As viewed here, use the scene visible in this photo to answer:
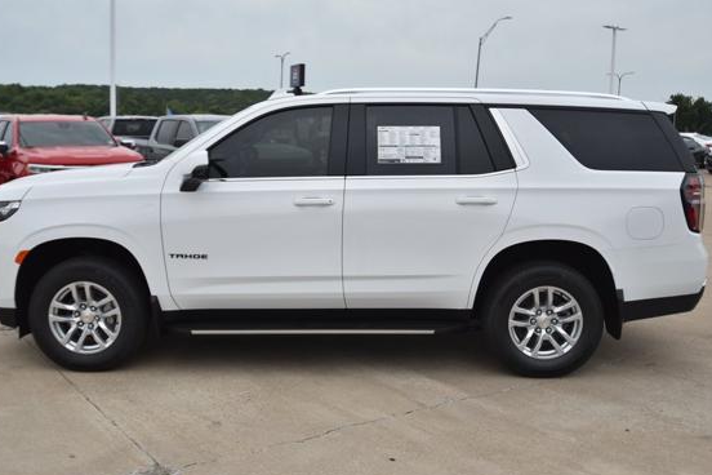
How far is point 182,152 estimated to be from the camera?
5.46 metres

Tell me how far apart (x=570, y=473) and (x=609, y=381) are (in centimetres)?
168

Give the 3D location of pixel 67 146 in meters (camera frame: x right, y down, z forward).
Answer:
(-4.35, -1.37, 12.25)

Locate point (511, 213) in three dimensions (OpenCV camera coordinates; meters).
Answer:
(1.02, -0.16, 5.40)

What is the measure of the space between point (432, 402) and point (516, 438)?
695 mm

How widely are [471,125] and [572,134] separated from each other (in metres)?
0.69

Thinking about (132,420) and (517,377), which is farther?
(517,377)

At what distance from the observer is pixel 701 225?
560 cm

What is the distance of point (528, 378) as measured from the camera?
5.59 meters

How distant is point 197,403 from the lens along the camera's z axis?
498 centimetres

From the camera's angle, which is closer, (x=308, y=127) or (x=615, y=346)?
(x=308, y=127)

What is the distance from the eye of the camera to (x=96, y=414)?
15.6 feet

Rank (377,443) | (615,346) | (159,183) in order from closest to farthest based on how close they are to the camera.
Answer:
(377,443), (159,183), (615,346)

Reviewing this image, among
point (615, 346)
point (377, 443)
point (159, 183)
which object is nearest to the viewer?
point (377, 443)

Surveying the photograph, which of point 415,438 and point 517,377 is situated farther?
point 517,377

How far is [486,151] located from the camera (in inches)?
216

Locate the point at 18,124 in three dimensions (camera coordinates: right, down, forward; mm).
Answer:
(-5215, -1745, 12517)

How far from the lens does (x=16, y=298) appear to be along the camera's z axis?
17.9ft

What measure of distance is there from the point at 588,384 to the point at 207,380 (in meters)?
2.55

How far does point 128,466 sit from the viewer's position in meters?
4.05

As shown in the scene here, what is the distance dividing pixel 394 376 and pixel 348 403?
633 mm

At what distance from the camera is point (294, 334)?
5.93m

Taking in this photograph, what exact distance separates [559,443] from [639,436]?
496 mm
